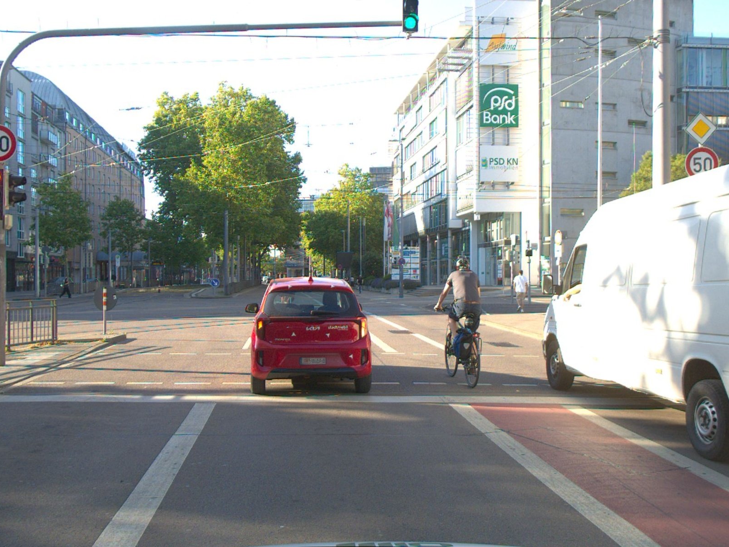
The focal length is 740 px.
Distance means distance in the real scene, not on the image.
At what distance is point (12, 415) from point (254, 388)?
3.05 m

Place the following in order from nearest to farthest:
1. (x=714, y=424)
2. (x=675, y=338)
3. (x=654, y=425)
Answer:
(x=714, y=424) → (x=675, y=338) → (x=654, y=425)

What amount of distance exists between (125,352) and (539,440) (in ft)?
32.9

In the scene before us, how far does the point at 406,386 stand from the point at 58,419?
4.60m

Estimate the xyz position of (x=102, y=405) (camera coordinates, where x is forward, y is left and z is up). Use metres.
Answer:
(8.58, 3.06, -1.48)

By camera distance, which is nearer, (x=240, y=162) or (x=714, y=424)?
(x=714, y=424)

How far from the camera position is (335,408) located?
28.4ft

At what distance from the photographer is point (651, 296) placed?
7784 millimetres

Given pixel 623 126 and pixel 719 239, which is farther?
pixel 623 126

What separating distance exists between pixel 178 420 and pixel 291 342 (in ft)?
6.14

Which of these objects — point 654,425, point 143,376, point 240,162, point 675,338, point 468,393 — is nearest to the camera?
point 675,338

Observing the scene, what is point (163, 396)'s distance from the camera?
933 centimetres

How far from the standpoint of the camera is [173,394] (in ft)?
31.5

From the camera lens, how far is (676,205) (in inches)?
297

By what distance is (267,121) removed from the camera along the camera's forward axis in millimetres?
78801

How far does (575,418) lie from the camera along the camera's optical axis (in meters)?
8.34

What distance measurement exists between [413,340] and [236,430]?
35.6 feet

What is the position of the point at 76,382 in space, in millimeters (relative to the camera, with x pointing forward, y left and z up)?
(10479, 4113, -1482)

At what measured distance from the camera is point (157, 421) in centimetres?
789

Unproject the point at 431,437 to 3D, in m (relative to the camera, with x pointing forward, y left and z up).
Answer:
(7.21, -0.65, -1.53)

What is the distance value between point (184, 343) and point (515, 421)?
10.5m

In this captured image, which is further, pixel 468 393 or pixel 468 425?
pixel 468 393

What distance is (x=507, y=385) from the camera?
35.1 feet
